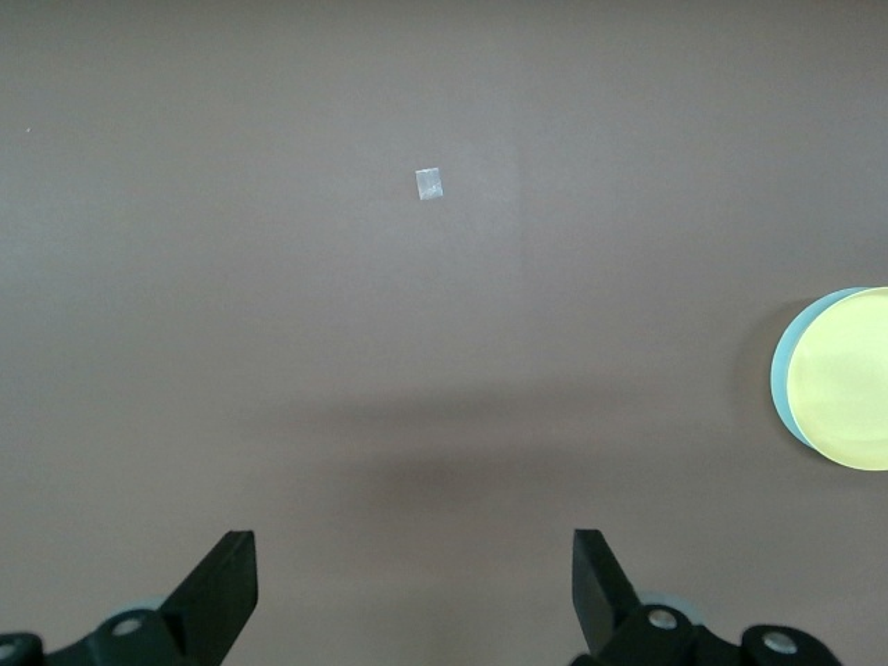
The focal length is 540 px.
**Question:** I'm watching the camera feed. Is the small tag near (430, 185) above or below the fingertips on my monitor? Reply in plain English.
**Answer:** In the image, the small tag near (430, 185) is above the fingertips.

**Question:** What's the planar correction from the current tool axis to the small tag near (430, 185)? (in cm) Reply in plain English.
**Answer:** To line the gripper up with the small tag near (430, 185) in its own frame, it should move 0.8 cm left and 18.4 cm up.

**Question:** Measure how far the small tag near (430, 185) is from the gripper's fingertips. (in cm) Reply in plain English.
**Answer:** The fingertips are 43.9 cm from the small tag near (430, 185).

